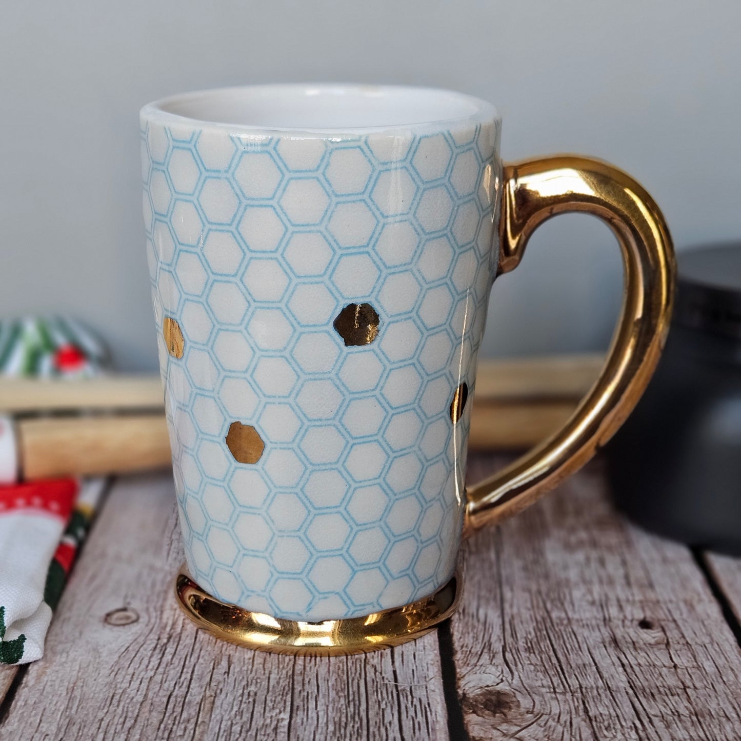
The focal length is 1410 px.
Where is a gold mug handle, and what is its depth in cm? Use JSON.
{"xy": [631, 333], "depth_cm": 36.8}
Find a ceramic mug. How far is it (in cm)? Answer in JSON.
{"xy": [354, 346], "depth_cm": 32.8}
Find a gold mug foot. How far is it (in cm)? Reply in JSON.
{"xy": [321, 629], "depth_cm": 35.5}
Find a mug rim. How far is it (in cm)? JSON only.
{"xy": [329, 95], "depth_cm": 37.9}
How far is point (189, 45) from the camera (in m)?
0.441
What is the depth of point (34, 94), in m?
0.446
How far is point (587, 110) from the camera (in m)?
0.456
